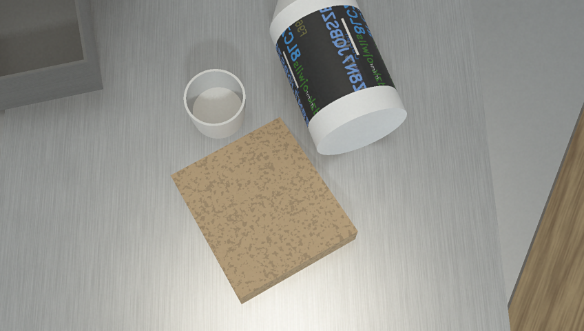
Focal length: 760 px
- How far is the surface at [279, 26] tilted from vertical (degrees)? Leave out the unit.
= 33
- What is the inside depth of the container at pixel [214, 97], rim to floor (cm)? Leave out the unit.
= 2
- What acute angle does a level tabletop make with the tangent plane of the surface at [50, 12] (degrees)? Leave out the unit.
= 0
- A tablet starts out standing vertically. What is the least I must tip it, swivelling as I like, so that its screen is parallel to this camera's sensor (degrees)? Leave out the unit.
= 72
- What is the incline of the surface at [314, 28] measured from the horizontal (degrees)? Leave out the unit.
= 17
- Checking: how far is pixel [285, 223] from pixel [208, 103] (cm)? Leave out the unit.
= 10
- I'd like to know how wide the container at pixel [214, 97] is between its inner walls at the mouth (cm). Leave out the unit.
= 4
